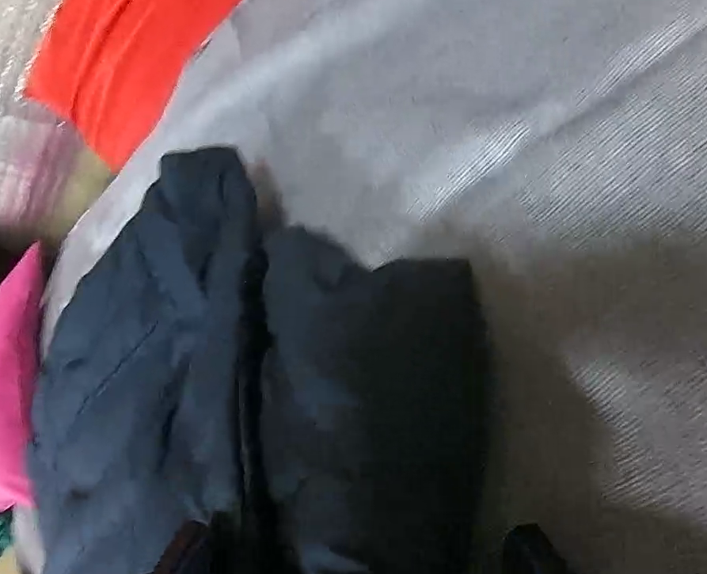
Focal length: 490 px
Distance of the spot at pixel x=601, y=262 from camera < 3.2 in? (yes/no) no
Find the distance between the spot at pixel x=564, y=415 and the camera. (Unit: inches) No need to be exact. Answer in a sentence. I'd estimate 4 in.
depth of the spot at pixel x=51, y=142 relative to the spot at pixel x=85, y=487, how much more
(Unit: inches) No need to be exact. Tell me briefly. About 24 in.
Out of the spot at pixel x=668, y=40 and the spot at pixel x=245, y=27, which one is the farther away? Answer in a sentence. My answer is the spot at pixel x=245, y=27.
